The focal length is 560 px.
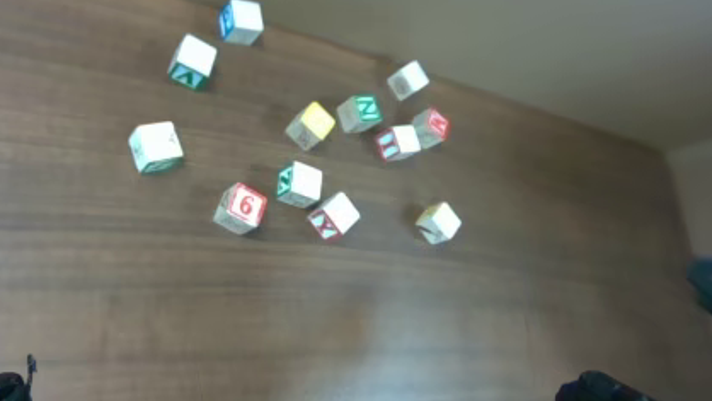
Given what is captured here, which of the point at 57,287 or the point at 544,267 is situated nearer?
the point at 57,287

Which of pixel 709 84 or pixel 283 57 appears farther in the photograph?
pixel 709 84

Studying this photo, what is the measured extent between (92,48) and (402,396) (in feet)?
1.370

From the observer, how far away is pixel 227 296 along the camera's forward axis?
0.451 m

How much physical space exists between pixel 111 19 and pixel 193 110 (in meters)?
0.103

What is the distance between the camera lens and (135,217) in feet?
1.386

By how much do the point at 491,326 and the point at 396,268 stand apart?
0.145 m

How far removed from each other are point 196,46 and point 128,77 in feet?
0.209

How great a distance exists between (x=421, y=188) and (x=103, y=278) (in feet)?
1.171

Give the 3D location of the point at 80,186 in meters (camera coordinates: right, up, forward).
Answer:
(-0.210, 0.011, 0.404)

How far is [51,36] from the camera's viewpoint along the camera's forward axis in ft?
1.389

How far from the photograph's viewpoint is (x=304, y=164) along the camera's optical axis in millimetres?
540

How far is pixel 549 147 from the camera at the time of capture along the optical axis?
81.1 centimetres

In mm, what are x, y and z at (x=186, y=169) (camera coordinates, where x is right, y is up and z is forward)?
(-145, 26, 461)

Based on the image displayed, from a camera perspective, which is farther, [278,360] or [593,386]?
[278,360]

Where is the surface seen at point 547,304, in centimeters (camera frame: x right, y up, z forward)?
(23.5, -12.9, 70.5)

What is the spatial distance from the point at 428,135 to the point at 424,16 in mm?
128

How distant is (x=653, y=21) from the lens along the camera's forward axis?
2.123ft

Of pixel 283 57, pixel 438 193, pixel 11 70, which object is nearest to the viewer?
pixel 11 70

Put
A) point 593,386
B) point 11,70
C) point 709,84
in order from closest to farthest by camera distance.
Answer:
point 593,386 → point 11,70 → point 709,84

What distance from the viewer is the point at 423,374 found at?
1.812 ft

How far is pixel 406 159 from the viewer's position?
0.627 metres

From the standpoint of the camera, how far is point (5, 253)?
36.0cm
